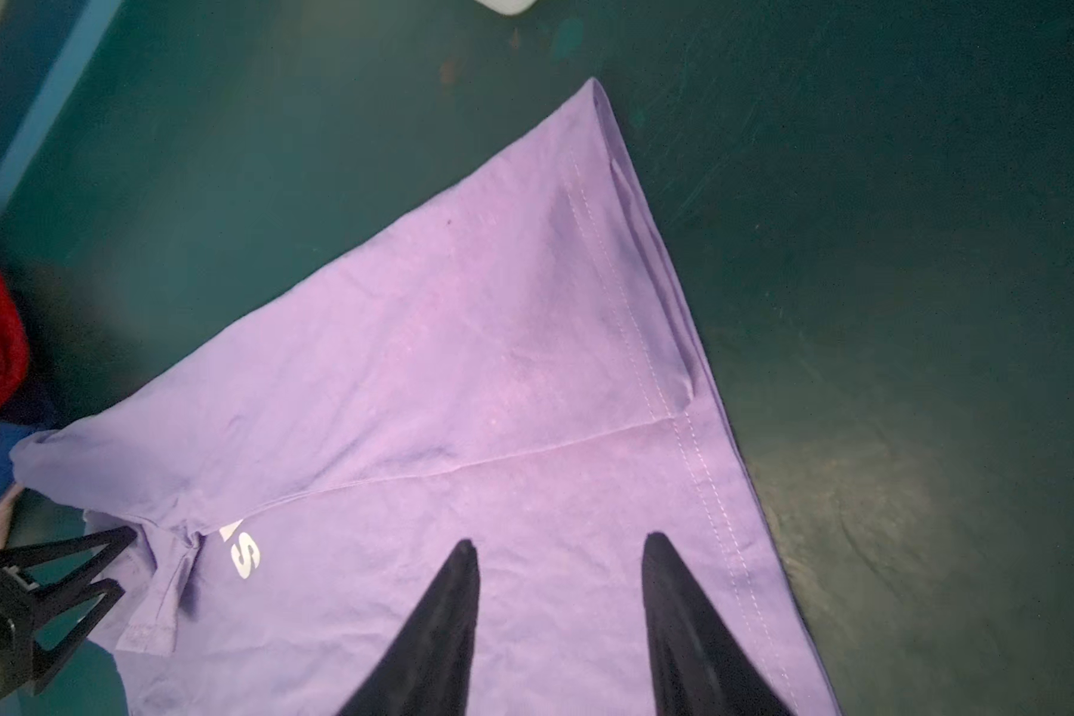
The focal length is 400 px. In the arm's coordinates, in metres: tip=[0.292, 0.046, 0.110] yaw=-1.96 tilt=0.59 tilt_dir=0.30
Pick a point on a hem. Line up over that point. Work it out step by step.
Hem: at (691, 433)
Going straight down, the gripper lands at: (631, 445)
Error right in the image ≈ 0.025 m
Error up in the image ≈ 0.007 m
Image right, in the arm's axes = (cos(yaw), sin(yaw)) = (cos(-1.96), sin(-1.96)) = (-0.379, -0.925)
Image up, in the arm's axes = (-sin(yaw), cos(yaw)) = (0.925, -0.379)
Move = error right × image right + error up × image up = 0.025 × (-0.379, -0.925) + 0.007 × (0.925, -0.379) = (-0.003, -0.026) m
New position = tip + move = (0.292, 0.046) + (-0.003, -0.026) = (0.289, 0.020) m
Distance to move = √((-0.003)² + (-0.026)²) = 0.026 m
Lined up before the move (within 0.02 m)? 0.026 ≥ 0.02, so no
